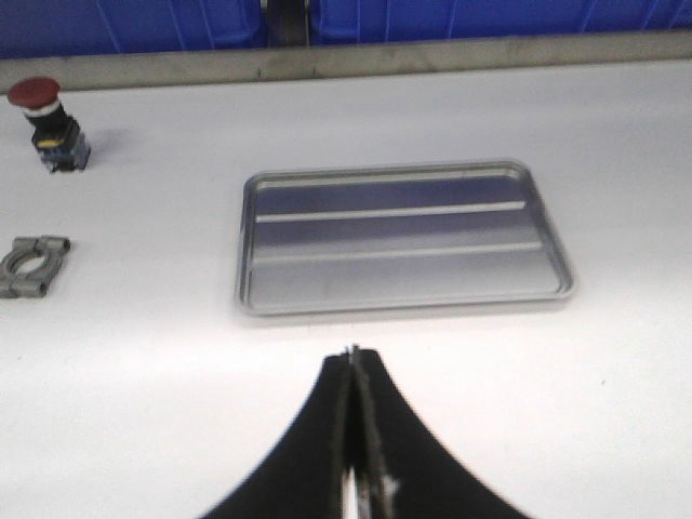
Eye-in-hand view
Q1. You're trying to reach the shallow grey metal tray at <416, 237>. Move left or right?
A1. In the photo, the shallow grey metal tray at <416, 237> is found to the right of the gripper.

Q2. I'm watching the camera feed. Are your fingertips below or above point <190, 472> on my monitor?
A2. The fingertips appear above point <190, 472> in the frame.

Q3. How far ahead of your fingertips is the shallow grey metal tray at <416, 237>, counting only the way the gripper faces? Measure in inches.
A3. In the gripper's forward direction, the gap from the tips to the shallow grey metal tray at <416, 237> measures 11.3in.

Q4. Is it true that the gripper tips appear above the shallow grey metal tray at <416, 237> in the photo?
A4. No.

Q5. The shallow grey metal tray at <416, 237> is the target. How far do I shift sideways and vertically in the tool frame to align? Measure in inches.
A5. The sideways and vertical offset from the gripper's axis to the shallow grey metal tray at <416, 237> is 2.0in right and 2.6in down.

